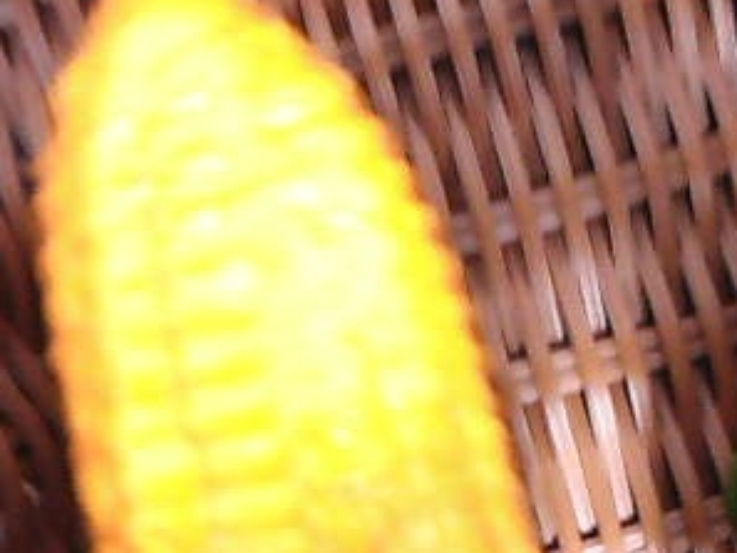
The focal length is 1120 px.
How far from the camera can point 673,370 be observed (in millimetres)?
142

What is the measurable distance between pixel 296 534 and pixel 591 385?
5.7cm

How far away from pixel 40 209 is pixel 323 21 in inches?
1.91

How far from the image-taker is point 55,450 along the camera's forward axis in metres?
0.137

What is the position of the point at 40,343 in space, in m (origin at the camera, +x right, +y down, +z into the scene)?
(-0.040, 0.008, 0.140)

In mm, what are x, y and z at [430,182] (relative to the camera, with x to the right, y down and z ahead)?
(8, -12, 143)

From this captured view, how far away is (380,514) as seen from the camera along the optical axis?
0.328ft

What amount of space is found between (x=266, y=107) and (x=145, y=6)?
1.5 cm

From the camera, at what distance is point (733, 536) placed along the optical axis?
0.140 meters

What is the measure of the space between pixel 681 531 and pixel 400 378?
0.059m

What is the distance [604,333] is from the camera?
0.475 feet

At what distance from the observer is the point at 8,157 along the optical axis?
0.143 m

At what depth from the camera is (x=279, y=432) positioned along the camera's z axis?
9.9cm

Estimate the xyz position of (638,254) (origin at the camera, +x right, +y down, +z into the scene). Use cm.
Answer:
(3.5, -0.3, 14.4)

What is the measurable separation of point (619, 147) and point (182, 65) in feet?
0.206

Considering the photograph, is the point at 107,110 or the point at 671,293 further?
the point at 671,293

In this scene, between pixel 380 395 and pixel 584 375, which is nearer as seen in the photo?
pixel 380 395

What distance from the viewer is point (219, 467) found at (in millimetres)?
99

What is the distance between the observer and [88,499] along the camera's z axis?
10.6 cm

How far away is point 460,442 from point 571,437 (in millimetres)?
42

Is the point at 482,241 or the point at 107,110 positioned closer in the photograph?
the point at 107,110
